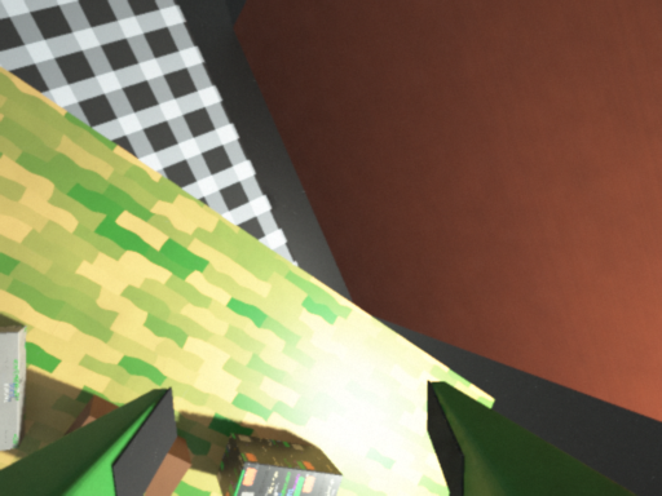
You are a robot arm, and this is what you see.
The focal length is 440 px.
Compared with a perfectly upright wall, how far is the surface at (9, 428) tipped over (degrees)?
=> ~90°
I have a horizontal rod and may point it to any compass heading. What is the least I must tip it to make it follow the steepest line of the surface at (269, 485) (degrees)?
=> ~0°
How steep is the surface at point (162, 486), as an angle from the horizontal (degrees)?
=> ~0°
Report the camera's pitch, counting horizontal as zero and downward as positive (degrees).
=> ~66°
